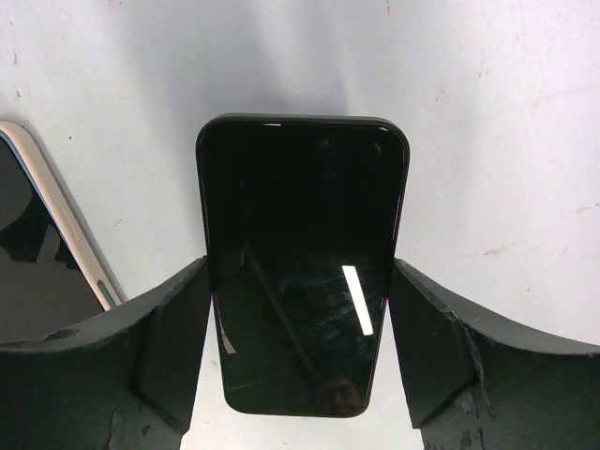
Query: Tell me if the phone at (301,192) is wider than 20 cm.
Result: No.
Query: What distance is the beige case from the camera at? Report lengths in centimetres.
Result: 17.1 cm.
